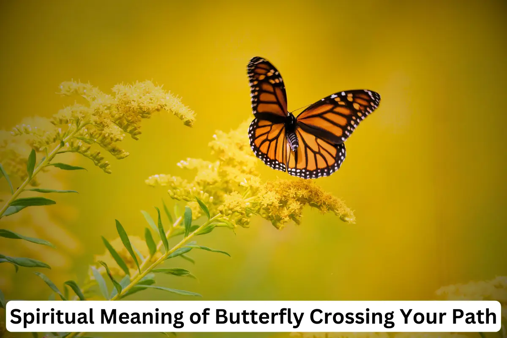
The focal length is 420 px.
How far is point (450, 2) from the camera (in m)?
0.322
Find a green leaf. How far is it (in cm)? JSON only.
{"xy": [173, 290], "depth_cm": 20.1}
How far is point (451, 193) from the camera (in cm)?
32.5
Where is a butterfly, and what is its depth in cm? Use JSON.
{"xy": [304, 130], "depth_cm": 25.0}
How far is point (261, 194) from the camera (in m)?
0.216
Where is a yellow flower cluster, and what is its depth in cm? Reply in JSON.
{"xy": [246, 187], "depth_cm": 22.3}
